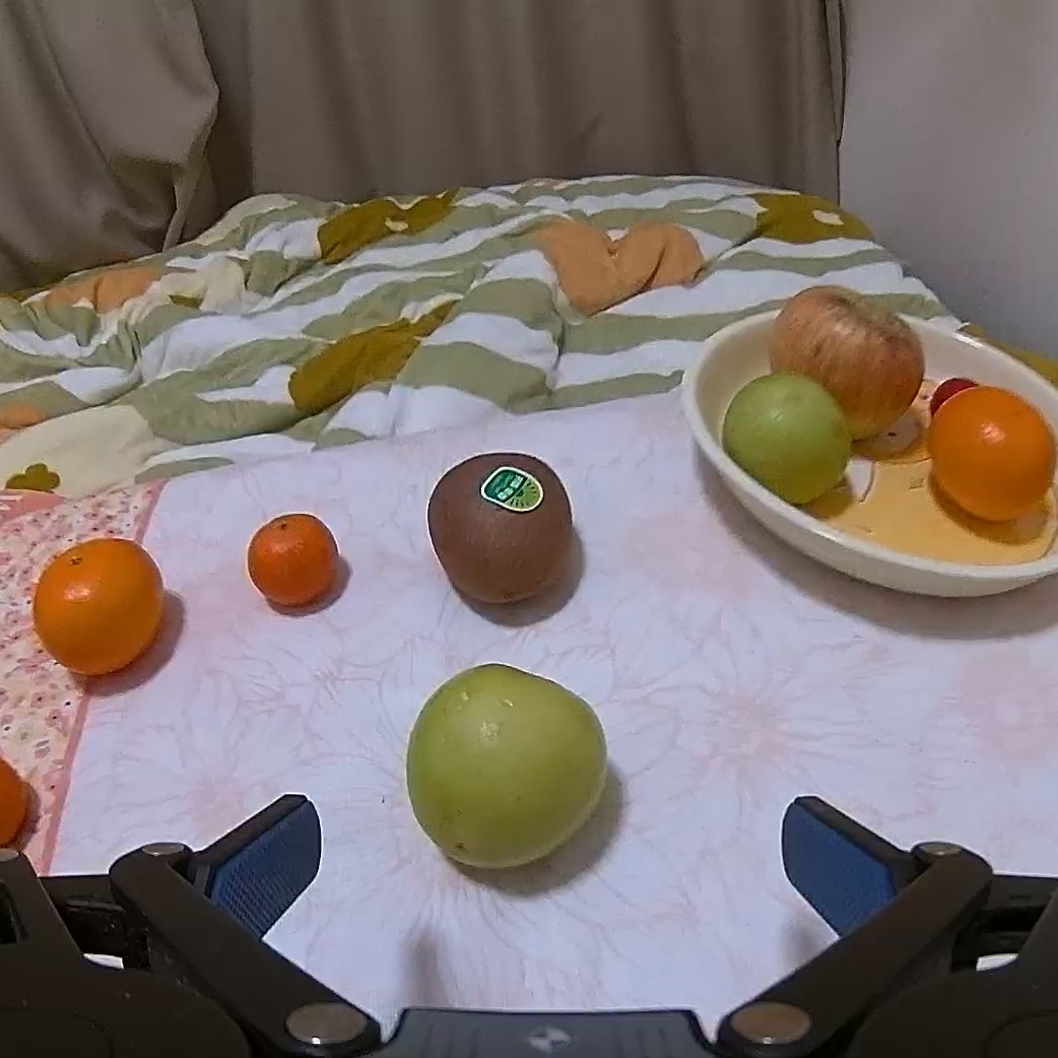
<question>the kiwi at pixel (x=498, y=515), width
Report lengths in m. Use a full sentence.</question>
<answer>The kiwi at pixel (x=498, y=515) has a width of 0.051 m.</answer>
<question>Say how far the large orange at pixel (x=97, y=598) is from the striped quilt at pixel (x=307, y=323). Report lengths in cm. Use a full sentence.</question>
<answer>The distance from the large orange at pixel (x=97, y=598) to the striped quilt at pixel (x=307, y=323) is 72.4 cm.</answer>
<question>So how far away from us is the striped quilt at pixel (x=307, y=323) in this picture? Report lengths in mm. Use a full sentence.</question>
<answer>The camera sees the striped quilt at pixel (x=307, y=323) at a depth of 860 mm.</answer>
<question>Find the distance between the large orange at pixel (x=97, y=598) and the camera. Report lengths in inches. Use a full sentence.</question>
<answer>The camera is separated from the large orange at pixel (x=97, y=598) by 9.8 in.</answer>
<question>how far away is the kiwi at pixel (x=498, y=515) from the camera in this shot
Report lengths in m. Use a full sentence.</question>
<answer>In this image, the depth of the kiwi at pixel (x=498, y=515) is roughly 0.258 m.</answer>
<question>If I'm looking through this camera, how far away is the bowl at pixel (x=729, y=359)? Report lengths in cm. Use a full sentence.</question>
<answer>Measured from the camera, the bowl at pixel (x=729, y=359) is 33.6 cm away.</answer>
